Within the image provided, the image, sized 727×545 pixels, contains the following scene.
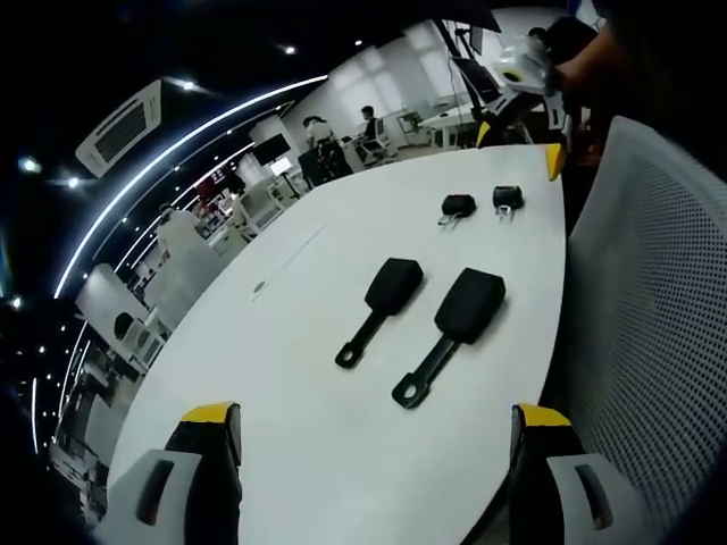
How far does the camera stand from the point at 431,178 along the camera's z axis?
547 millimetres

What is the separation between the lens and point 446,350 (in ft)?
0.722

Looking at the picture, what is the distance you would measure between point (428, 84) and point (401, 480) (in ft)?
15.456

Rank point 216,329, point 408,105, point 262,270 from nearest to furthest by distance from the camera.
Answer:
point 216,329, point 262,270, point 408,105

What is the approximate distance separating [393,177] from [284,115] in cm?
691.0

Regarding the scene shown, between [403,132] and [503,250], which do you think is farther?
[403,132]

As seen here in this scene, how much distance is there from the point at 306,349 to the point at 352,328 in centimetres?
7.5

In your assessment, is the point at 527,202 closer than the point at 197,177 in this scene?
Yes

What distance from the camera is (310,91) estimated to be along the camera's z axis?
4282 millimetres

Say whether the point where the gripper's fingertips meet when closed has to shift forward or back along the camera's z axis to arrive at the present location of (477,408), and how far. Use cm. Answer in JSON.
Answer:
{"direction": "forward", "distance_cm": 5.9}

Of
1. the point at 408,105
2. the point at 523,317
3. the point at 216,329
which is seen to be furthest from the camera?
the point at 408,105

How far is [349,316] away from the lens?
329 mm

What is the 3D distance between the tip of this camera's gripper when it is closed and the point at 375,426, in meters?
0.114

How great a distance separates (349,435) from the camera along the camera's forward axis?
0.205 metres

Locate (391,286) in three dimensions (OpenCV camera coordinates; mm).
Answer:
(21, -2, 290)

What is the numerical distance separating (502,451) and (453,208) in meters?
0.354

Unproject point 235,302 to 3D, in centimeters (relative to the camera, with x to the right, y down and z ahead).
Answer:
(-36.1, 3.7, 55.5)

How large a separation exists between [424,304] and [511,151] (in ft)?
1.778

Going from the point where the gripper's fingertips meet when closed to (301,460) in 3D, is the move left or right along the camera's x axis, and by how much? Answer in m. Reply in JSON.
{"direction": "left", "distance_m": 0.081}

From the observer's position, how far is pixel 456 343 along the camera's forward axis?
22.5 centimetres

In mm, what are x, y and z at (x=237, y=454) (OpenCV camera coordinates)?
(-56, 69, 70)

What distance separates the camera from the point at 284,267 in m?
0.548

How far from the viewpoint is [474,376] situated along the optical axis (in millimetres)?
197

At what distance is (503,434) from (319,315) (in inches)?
11.55

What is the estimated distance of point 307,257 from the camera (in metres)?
0.528

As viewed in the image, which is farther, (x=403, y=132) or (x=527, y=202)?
(x=403, y=132)

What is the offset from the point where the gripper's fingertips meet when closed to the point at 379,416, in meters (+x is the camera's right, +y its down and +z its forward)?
(0.002, 0.065, 0.094)
